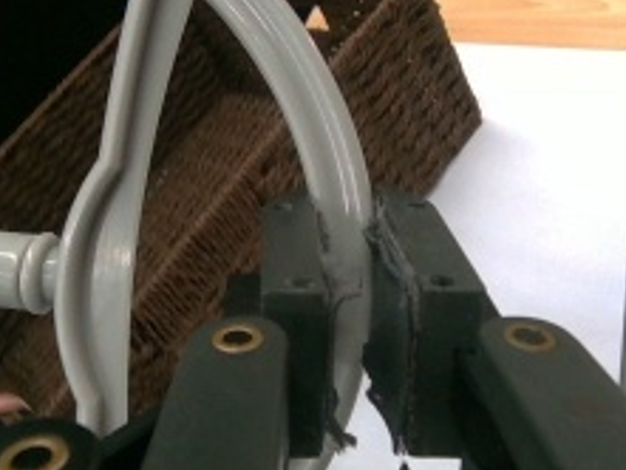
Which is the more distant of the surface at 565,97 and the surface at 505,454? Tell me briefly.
The surface at 565,97, by depth.
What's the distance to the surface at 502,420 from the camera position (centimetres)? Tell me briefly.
The surface at 502,420 sits about 6.3 cm away.
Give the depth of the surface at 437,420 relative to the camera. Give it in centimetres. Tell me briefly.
It's about 7.8 cm away.
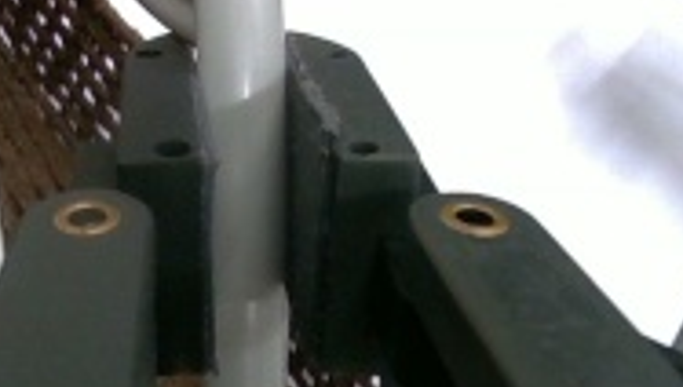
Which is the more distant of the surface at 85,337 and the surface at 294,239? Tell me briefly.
The surface at 294,239, by depth.
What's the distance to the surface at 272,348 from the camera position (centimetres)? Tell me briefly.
The surface at 272,348 sits about 10.3 cm away.
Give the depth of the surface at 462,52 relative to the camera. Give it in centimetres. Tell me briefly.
It's about 50.8 cm away.
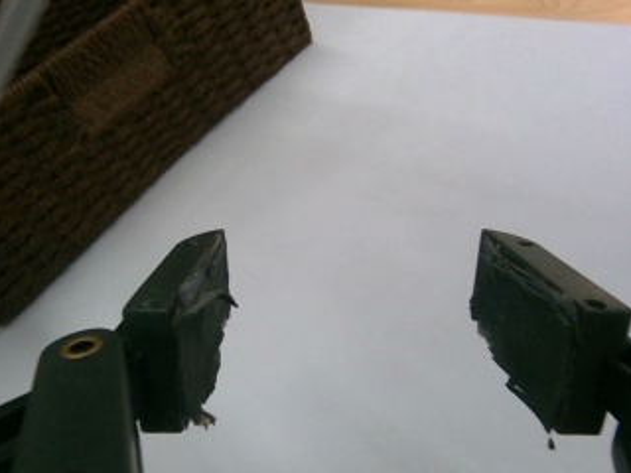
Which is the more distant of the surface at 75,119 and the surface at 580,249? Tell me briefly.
The surface at 75,119, by depth.
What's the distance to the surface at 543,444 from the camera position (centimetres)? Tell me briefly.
The surface at 543,444 sits about 17.9 cm away.
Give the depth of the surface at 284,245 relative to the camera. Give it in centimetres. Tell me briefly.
It's about 28.2 cm away.
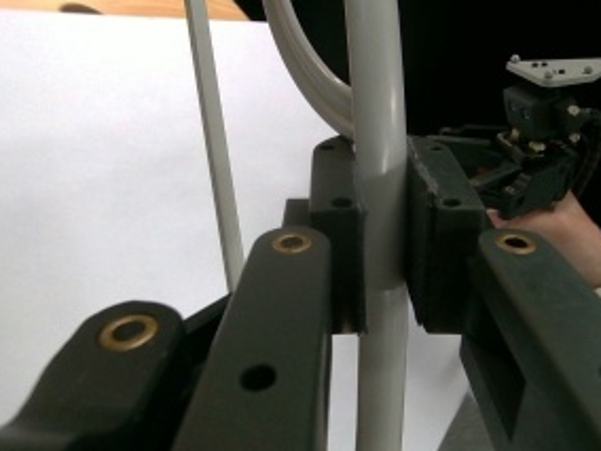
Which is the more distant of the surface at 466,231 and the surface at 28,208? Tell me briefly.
The surface at 28,208, by depth.
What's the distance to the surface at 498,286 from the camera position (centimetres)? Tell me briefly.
The surface at 498,286 sits about 6.7 cm away.
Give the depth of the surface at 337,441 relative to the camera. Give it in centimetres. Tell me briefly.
It's about 32.6 cm away.
